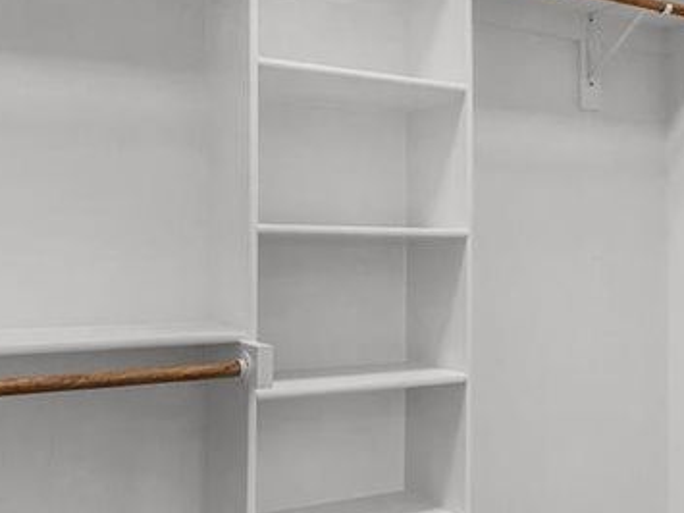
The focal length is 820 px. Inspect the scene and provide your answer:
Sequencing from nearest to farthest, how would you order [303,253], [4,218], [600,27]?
1. [4,218]
2. [303,253]
3. [600,27]

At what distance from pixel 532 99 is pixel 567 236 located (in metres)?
0.45

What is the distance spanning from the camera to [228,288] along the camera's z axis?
6.14 ft

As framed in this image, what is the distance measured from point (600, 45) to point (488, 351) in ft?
3.48

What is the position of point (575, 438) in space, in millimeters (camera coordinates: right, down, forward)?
(757, 589, 2653)

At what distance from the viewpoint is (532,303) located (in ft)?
8.45

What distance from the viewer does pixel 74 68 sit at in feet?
6.16

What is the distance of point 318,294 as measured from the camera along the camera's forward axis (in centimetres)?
216

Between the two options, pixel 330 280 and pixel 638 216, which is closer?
pixel 330 280

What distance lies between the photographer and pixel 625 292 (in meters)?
2.76

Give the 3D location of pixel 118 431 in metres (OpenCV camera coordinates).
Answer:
(-0.52, 0.41, 1.92)

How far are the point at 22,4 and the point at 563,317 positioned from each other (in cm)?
181

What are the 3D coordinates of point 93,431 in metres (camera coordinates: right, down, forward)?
(-0.57, 0.40, 1.89)

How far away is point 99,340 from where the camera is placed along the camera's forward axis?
1.61 metres

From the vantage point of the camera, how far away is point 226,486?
188cm

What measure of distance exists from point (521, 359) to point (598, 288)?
392mm

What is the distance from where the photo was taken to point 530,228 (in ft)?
8.44

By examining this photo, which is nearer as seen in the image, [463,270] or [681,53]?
[463,270]

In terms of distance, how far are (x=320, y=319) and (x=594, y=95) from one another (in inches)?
48.0

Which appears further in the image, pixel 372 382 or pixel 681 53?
pixel 681 53

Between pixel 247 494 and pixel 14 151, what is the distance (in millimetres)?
915

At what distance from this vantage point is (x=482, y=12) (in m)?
2.46

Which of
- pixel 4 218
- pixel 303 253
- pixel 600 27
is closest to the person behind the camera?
pixel 4 218
